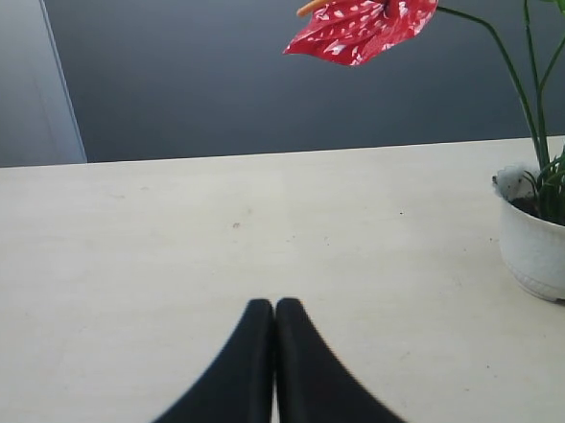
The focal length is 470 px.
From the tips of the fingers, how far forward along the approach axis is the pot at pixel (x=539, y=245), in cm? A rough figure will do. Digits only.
26
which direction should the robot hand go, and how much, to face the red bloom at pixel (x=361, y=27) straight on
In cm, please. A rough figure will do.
right 6; up 7
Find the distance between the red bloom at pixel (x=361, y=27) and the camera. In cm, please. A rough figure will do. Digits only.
32
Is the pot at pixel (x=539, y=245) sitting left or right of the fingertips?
right
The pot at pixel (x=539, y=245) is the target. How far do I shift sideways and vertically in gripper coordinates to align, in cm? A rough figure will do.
right 22; down 9
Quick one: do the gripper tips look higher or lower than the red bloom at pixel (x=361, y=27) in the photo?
lower
